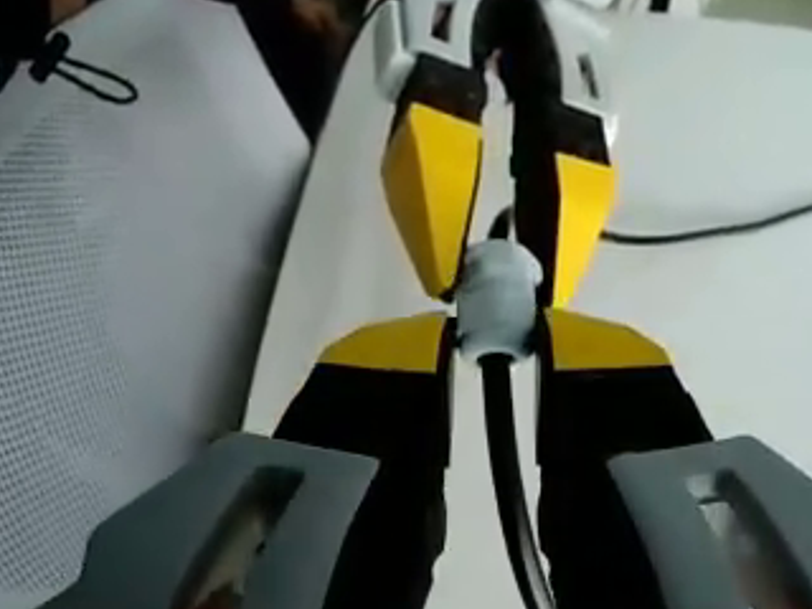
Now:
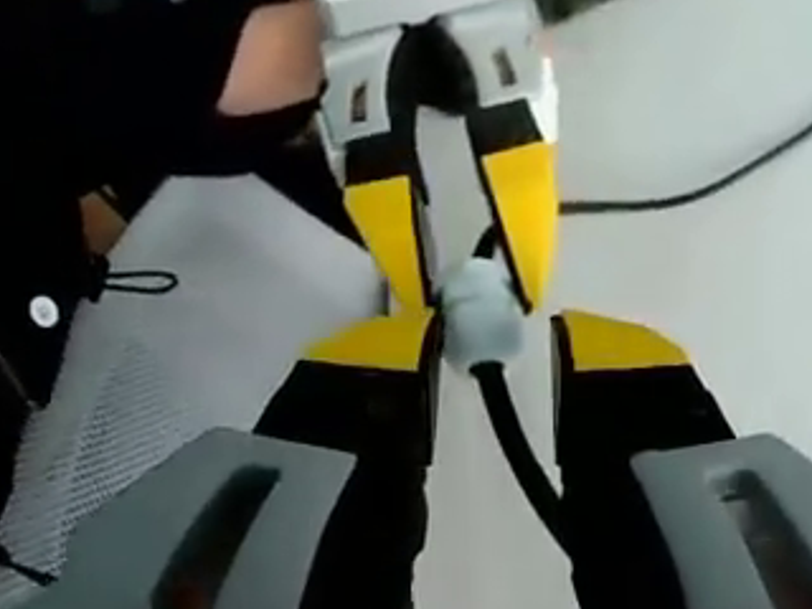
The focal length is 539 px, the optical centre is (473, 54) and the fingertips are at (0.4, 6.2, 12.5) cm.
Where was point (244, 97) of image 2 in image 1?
out of view
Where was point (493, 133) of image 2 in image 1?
[567, 133]
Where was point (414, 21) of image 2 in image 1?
out of view
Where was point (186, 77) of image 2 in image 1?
out of view
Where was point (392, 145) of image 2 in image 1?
[464, 83]
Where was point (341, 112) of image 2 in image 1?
[422, 18]
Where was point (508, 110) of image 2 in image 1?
[586, 120]
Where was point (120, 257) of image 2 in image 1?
[69, 34]
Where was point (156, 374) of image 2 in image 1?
[55, 173]
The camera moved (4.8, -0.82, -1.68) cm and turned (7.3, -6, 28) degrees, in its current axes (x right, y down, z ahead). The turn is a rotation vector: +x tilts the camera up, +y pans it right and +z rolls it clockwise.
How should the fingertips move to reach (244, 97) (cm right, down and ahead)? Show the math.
Same point in image 1: out of view, so can't triangulate
Depth by eye ≈ 31.4 cm
Right of the camera ≈ -14.3 cm
Down from the camera ≈ 2.7 cm
From the fingertips = (right, down, depth) - fingertips = (-14.3, 2.7, 31.4) - (0.4, 6.2, 12.5) = (-14.7, -3.5, 18.9) cm
Would closing now pinch that exact spot? no
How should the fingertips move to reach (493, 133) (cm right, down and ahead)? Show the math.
Same point in image 1: (567, 133)
Lens distortion: small
Corrected for the turn = (567, 133) rotated by (-7.3, 6, -28) degrees = (672, 135)
Disparity in x = 672 - 493 = 179 px
Pixels from centre = 672 - 473 = 199 px
Depth = (focal length * move right - pixels from centre * move ahead) / disparity = (539 * 4.8 - 199 * (-1.68)) / 179 = (2587.2 - (-334.32)) / 179 = 2921.52 / 179 = 16.3 cm
Right of the camera = (x - centre x) * depth / focal length = (493 - 473) * 16.3 / 539 = 0.6 cm
Down from the camera = (y - centre y) * depth / focal length = (133 - 54) * 16.3 / 539 = 2.4 cm
From the fingertips = (right, down, depth) - fingertips = (0.6, 2.4, 16.3) - (0.4, 6.2, 12.5) = (0.2, -3.8, 3.8) cm
Would closing now pinch that exact spot? no
